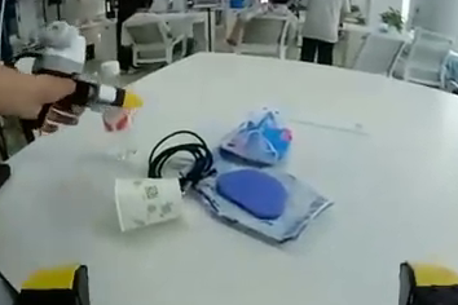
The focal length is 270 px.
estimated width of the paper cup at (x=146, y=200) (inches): 2
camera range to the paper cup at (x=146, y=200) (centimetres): 31
